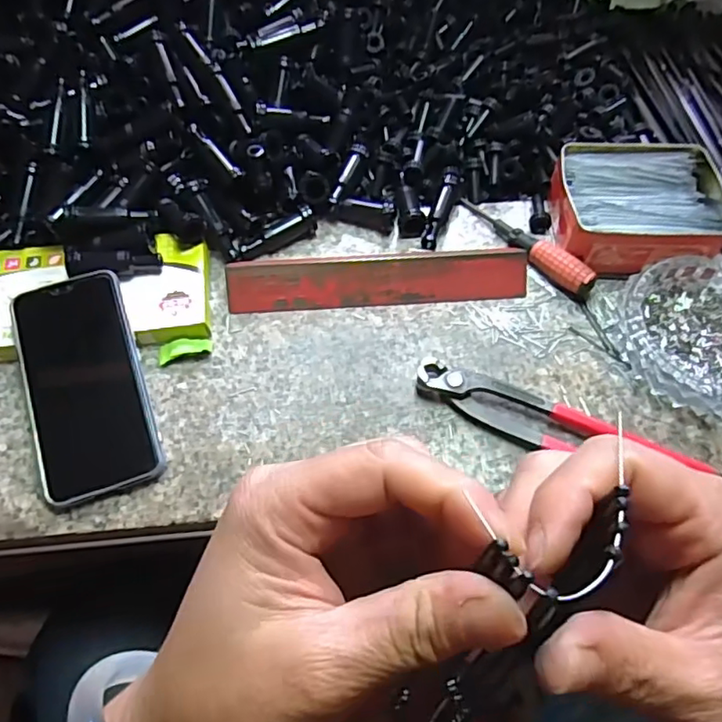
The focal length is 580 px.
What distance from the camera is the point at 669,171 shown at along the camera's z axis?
479 millimetres

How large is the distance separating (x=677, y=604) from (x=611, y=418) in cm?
25.9

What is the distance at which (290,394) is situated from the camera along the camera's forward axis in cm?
41.6

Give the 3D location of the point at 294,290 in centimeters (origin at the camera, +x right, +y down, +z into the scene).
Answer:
(-5.1, -5.5, 44.6)

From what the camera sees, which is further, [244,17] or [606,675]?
[244,17]

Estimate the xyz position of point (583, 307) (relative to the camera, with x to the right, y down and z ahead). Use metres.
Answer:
(0.175, -0.042, 0.456)

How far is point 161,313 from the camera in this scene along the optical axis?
16.77 inches

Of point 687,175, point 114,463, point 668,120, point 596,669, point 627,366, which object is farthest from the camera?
point 668,120

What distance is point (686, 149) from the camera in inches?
18.92

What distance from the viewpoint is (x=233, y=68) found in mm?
496

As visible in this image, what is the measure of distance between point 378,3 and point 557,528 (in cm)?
55.5

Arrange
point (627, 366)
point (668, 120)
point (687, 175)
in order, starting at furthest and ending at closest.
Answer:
point (668, 120)
point (687, 175)
point (627, 366)

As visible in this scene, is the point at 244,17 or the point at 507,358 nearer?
the point at 507,358

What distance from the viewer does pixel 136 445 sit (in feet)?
1.239

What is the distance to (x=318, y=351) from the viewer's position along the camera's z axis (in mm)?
435

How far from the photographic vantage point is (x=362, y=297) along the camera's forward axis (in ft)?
1.480

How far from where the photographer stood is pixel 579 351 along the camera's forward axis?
0.435 metres

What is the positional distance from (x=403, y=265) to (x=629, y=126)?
0.901ft

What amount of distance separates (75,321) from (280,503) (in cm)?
31.9

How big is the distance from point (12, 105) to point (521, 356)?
0.465m

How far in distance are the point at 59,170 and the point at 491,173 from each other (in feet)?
1.179

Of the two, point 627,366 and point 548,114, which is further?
point 548,114

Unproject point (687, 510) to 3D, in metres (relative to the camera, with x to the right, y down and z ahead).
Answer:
(0.089, 0.040, 0.157)
